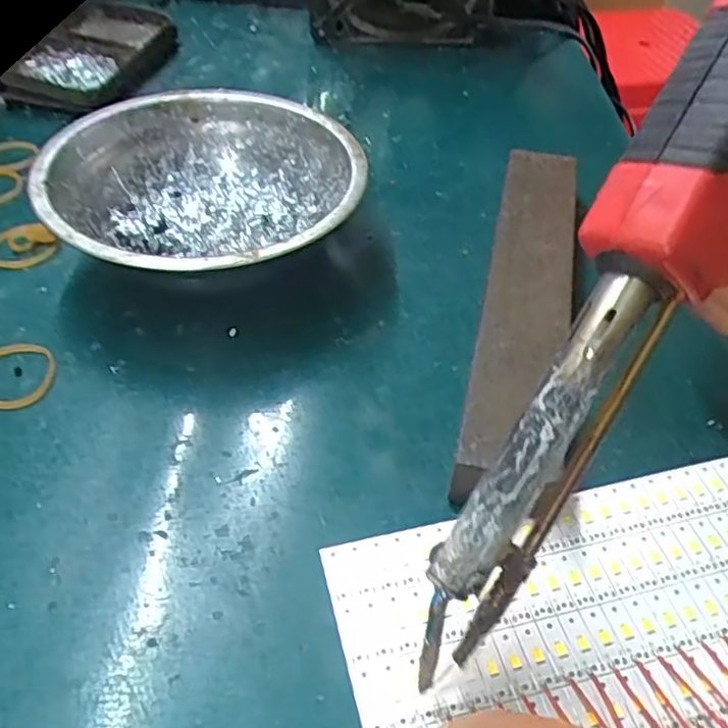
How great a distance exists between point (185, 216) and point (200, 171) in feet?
0.199

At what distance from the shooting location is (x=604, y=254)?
0.529ft

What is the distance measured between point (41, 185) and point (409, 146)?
190 mm

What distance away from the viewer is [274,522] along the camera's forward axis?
8.13 inches

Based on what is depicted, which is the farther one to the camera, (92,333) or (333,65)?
(333,65)

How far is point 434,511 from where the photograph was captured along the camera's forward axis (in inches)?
8.38

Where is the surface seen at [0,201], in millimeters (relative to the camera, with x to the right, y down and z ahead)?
(-169, -76, 320)

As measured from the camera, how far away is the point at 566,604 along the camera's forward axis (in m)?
0.191

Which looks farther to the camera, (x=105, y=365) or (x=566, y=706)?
(x=105, y=365)

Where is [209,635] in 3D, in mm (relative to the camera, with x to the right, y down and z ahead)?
(-41, 72, 183)

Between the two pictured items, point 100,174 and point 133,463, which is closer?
point 133,463

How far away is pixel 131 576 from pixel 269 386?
7.8 cm

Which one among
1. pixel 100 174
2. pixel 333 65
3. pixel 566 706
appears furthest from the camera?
pixel 333 65

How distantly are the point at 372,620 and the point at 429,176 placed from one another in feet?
0.756

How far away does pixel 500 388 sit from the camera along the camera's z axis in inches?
8.78

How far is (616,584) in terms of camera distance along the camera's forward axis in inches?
7.70

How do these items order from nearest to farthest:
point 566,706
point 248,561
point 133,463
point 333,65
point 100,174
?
point 566,706
point 248,561
point 133,463
point 100,174
point 333,65

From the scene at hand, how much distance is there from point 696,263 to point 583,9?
445 mm

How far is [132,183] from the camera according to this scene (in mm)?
309

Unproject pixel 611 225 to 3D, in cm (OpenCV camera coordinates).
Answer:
(5.7, -3.2, 15.8)

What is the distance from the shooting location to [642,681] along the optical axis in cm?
17.7

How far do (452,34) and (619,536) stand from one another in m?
0.364

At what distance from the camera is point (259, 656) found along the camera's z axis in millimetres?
179
